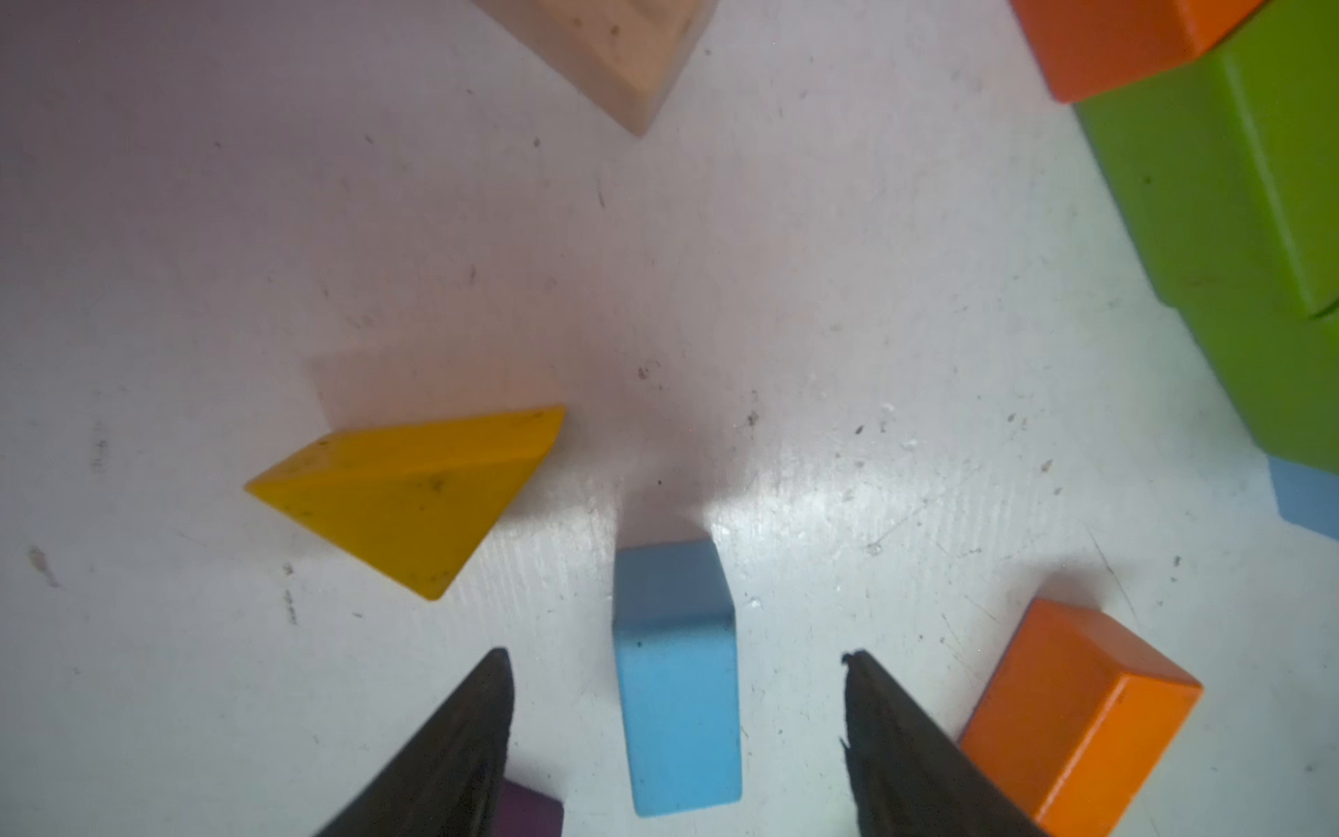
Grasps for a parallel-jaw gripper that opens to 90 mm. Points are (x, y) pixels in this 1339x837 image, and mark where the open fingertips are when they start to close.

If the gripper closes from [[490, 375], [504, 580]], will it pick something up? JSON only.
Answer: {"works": true}

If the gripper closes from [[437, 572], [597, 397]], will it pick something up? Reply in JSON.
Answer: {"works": true}

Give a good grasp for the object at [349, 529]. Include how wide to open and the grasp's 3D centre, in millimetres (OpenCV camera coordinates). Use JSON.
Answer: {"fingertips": [[426, 377], [471, 587]], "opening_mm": 52, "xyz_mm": [-53, 18, 113]}

